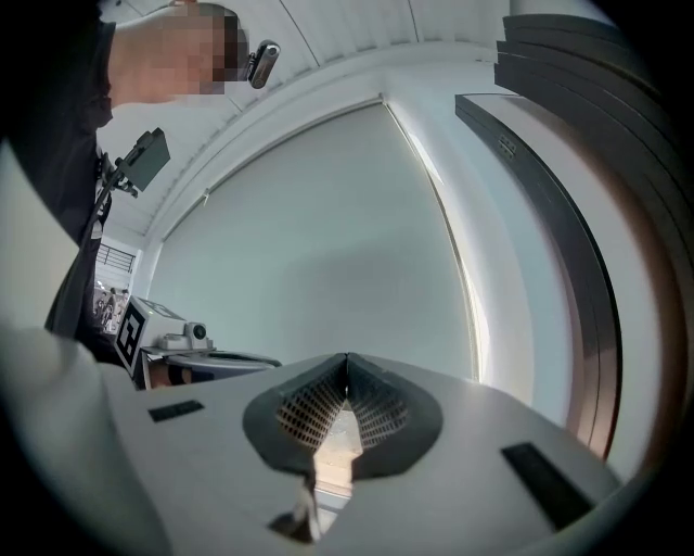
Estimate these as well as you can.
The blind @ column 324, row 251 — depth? About 0.649 meters from the camera.
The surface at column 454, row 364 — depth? About 0.393 meters from the camera.
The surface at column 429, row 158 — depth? About 0.478 meters from the camera.
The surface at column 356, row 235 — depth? About 0.614 meters from the camera.
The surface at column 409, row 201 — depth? About 0.565 meters from the camera.
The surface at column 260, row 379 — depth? About 0.064 meters from the camera.
